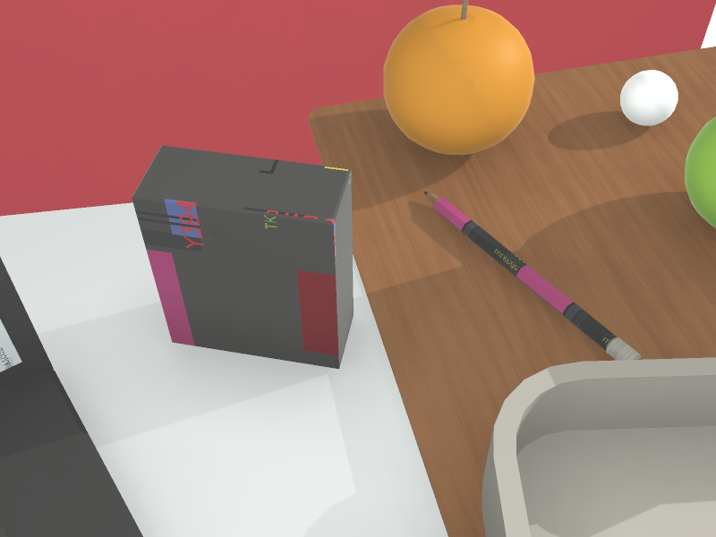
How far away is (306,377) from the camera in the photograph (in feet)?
1.084

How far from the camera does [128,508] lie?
11.09 inches

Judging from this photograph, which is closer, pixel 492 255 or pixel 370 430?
pixel 370 430

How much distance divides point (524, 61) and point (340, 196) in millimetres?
150

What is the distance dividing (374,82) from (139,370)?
1.645ft

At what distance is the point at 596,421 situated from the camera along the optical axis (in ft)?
0.997

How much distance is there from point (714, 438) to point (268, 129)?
1.874 feet

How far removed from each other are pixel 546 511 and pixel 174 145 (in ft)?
1.958

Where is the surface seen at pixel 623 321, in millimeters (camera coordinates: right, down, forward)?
(111, 22, 347)

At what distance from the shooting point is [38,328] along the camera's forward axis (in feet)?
1.143

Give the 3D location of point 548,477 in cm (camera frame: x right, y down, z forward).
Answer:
(6.8, 7.5, 29.5)

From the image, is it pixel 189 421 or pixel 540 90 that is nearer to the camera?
pixel 189 421

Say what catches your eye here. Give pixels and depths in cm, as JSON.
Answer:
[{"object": "ball", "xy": [649, 98], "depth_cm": 41.7}]

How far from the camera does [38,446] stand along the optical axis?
29.6cm

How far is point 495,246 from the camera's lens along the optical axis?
1.205 feet

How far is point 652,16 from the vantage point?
0.765 meters

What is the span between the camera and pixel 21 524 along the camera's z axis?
276 millimetres

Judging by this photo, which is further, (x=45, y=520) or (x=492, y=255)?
(x=492, y=255)
